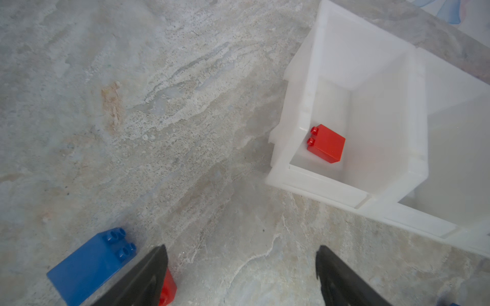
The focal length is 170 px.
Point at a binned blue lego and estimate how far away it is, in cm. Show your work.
Pixel: (94, 263)
Edges: (79, 247), (106, 280)
Span in pixels = sqrt((106 - 79)^2 + (280 - 247)^2) = 43 px
Actual span: about 3.2 cm
Depth = focal length * actual span / span in pixels = 170 * 3.2 / 43 = 12.7 cm
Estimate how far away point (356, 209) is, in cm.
18.6
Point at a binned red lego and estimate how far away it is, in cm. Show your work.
Pixel: (325, 142)
Edges: (319, 156), (333, 131)
Span in pixels = sqrt((333 - 319)^2 + (156 - 131)^2) = 29 px
Actual span: about 3.5 cm
Depth = focal length * actual span / span in pixels = 170 * 3.5 / 29 = 20.5 cm
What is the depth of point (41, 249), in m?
0.150
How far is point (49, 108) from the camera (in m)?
0.174
